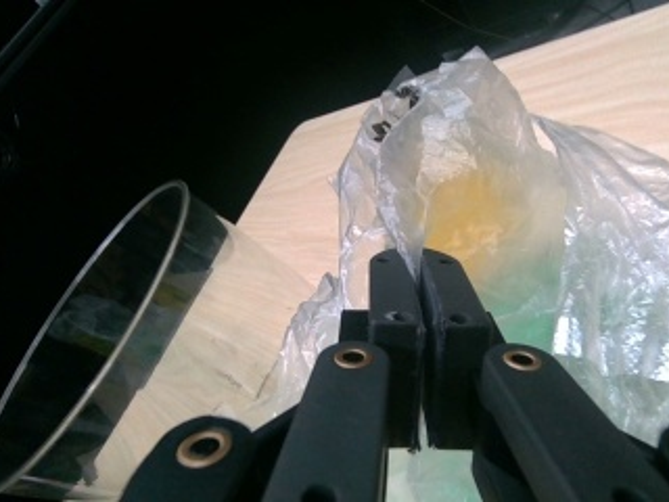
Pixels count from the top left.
Q: So how far away from us is the bag @ [509, 210] in this picture?
A: around 14.4 cm
Q: So how far away from us is pixel [529, 95] in this picture?
A: around 31.7 cm
Q: So how far away from us is pixel [548, 97] in this picture?
A: around 30.1 cm
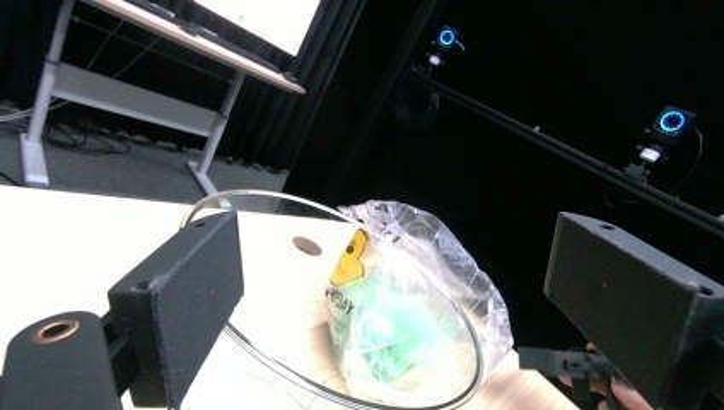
Q: So how far away from us is pixel [122, 70] in this picture?
A: around 191.5 cm
Q: So how far away from us is pixel [658, 333] in this picture?
A: around 7.3 cm
Q: So how far away from us is pixel [600, 376] in this picture?
A: around 37.0 cm
